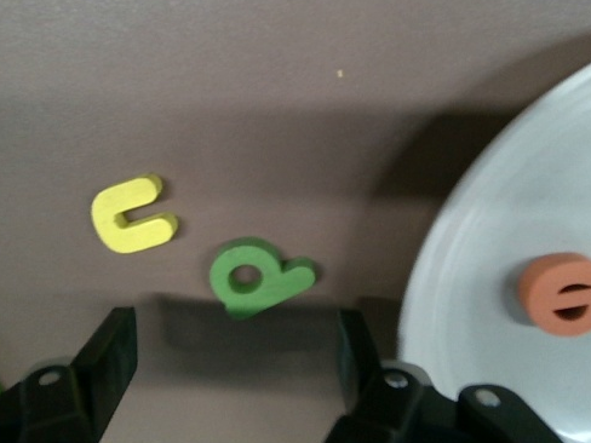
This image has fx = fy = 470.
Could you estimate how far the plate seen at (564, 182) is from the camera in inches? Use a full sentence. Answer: The camera sees the plate at a depth of 5.6 inches.
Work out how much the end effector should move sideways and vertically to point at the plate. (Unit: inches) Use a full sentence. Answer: Lining up the fingers on the plate means moving them 4.0 inches to the right and 2.2 inches up.
